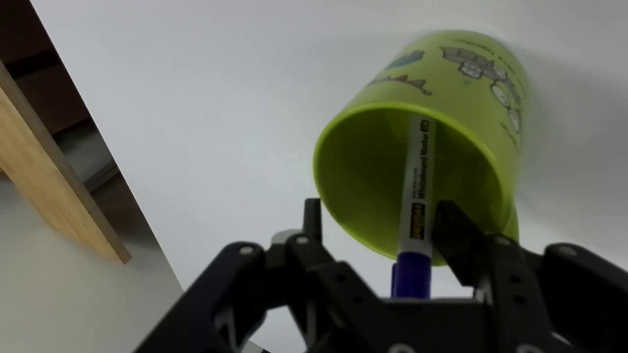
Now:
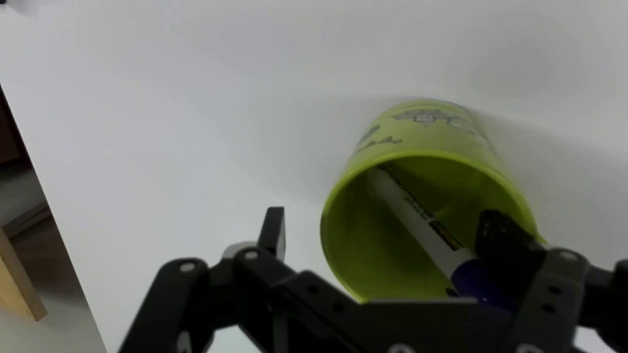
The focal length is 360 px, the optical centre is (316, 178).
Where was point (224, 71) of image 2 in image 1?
[268, 30]
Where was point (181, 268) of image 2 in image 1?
on the gripper
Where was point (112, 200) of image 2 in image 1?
[173, 163]
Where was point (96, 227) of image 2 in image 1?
[161, 187]
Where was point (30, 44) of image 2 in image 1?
[79, 15]
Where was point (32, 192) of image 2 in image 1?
[102, 152]
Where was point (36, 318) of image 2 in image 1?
[123, 262]
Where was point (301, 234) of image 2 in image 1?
hidden
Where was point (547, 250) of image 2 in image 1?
on the gripper
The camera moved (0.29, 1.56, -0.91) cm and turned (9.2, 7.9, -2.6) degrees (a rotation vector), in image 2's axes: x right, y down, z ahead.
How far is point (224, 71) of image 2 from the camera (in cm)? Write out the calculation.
Same point in image 1: (268, 30)
Lens distortion: small
With the camera's turn undone = (268, 30) rotated by (-9.2, -7.9, 2.6) degrees = (225, 88)
Disparity in y = 88 - 71 = 17 px
Pixels from centre = 88 - 178 = -90 px
Depth = (focal length · move down - pixels from centre · move ahead) / disparity = (360 · 1.56 - (-90) · (-0.91)) / 17 = (561.6 - 81.9) / 17 = 479.7 / 17 = 28.2 cm
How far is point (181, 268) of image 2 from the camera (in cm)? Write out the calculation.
Same point in image 1: it moves with the camera, so can't triangulate
Depth by eye ≈ 10.5 cm
